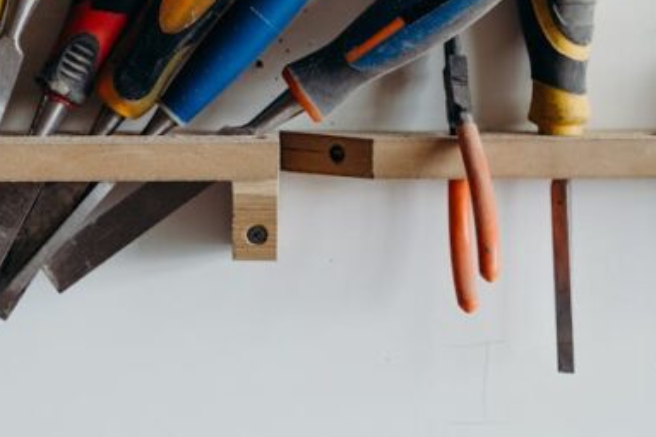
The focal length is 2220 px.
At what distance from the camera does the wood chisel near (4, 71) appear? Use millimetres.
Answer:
Approximately 1009 mm.
